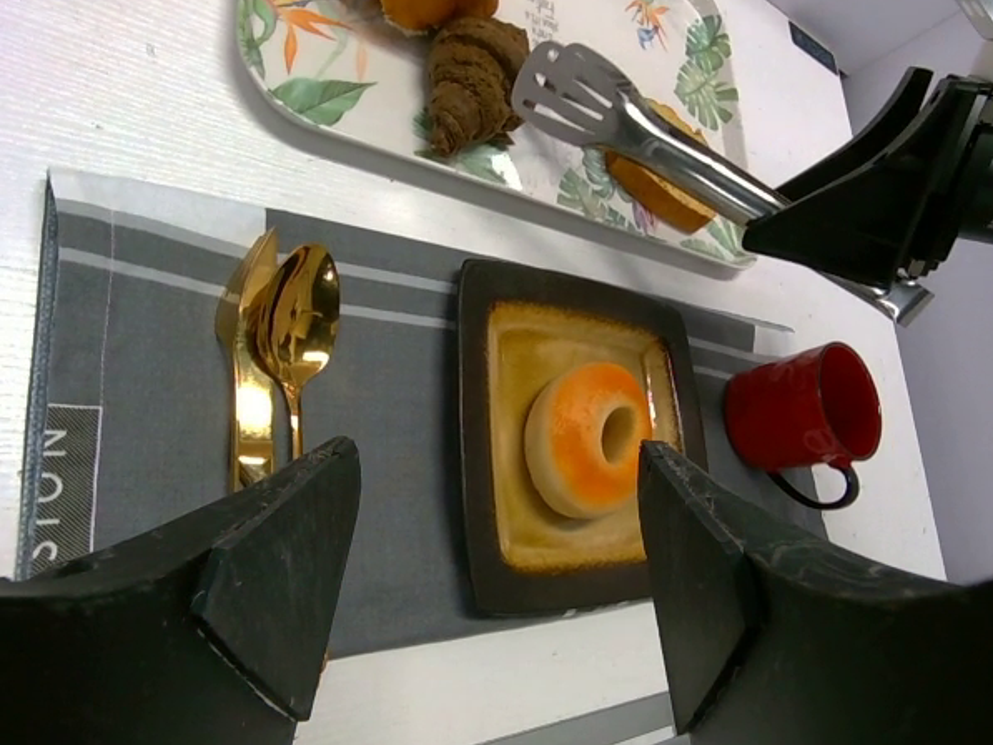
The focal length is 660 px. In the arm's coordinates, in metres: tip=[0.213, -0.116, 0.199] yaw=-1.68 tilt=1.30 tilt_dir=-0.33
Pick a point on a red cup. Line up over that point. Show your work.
Red cup: pixel (804, 408)
Going straight down, the gripper lands at: (249, 524)
Error right in the image ≈ 0.346 m
Error up in the image ≈ 0.101 m
Image right, in the arm's axes = (cos(yaw), sin(yaw)) = (cos(-1.68), sin(-1.68)) = (-0.109, -0.994)
Image up, in the arm's axes = (-sin(yaw), cos(yaw)) = (0.994, -0.109)
Move = error right * image right + error up * image up = 0.346 * (-0.109, -0.994) + 0.101 * (0.994, -0.109) = (0.063, -0.355) m
Target = tip + move = (0.213, -0.116) + (0.063, -0.355) = (0.276, -0.471) m
Distance to move = sqrt(0.063^2 + (-0.355)^2) = 0.361 m
Lined up before the move (within 0.02 m)? 0.361 >= 0.02, so no
